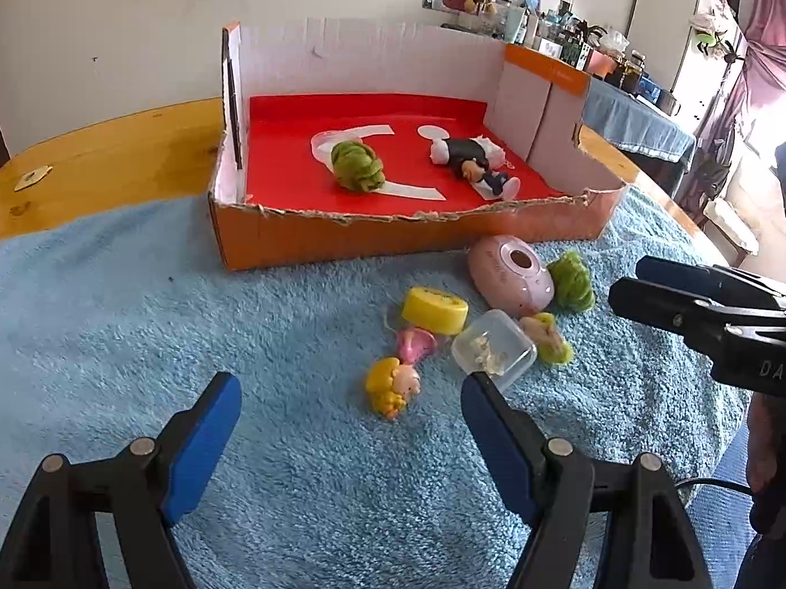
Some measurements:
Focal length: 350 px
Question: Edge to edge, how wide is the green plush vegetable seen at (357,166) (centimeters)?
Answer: around 3 cm

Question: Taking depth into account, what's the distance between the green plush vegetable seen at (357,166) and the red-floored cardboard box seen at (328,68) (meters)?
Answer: around 0.14 m

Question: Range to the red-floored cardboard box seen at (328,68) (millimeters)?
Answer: around 278 mm

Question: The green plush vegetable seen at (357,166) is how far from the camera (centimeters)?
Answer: around 21 cm

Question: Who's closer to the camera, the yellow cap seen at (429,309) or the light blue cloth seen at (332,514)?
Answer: the light blue cloth

